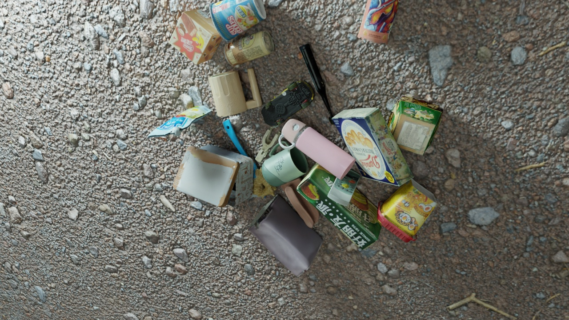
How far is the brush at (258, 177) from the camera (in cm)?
116.3
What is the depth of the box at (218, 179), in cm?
112.7
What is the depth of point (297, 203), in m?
1.11
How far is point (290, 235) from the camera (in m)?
1.11
